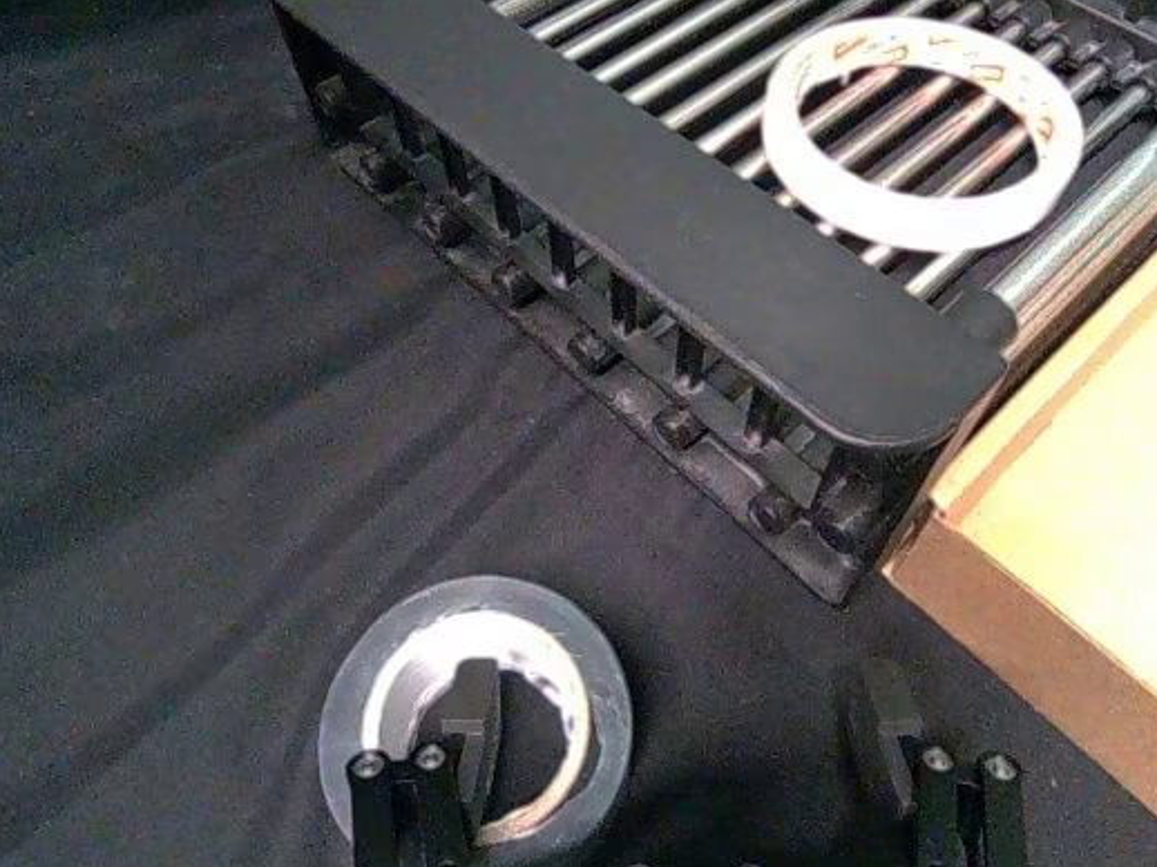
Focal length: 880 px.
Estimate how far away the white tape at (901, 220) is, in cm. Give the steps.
True size ~ 9.2 cm
Edges: (766, 111), (1079, 159)
Size in pixels = sqrt((1079 - 766)**2 + (159 - 111)**2) = 317 px
Depth = focal length * true size / size in pixels = 880 * 9.2 / 317 = 25.5 cm
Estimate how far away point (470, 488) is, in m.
0.222
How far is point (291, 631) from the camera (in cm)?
20.1
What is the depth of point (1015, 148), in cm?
27.1
